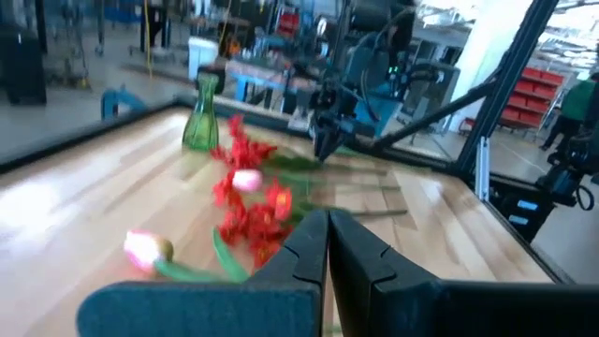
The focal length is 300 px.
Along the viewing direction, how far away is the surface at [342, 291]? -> 3.2 in
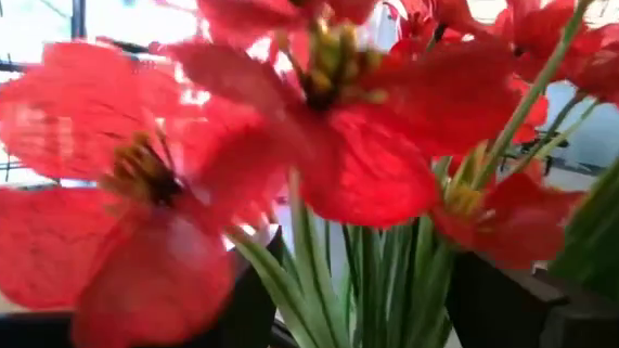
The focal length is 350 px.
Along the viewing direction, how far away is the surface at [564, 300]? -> 2.3 in
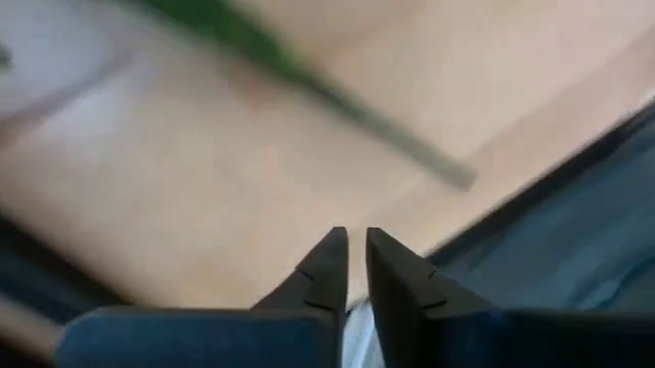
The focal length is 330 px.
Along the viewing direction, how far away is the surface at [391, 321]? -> 3.0 in
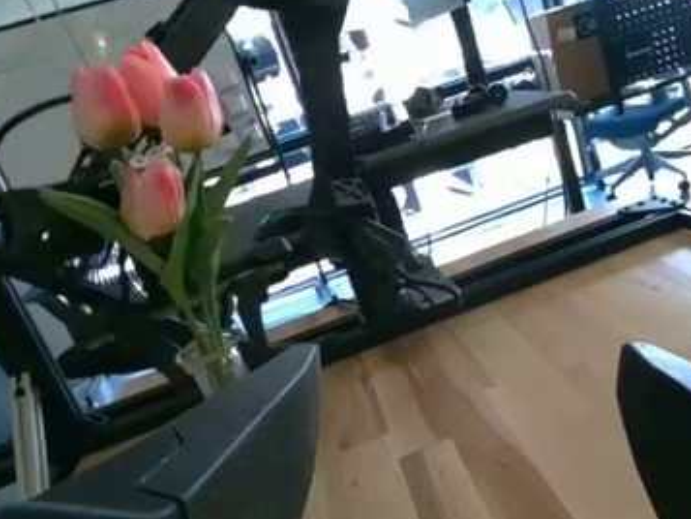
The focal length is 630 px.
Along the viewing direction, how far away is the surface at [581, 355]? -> 20.8 in
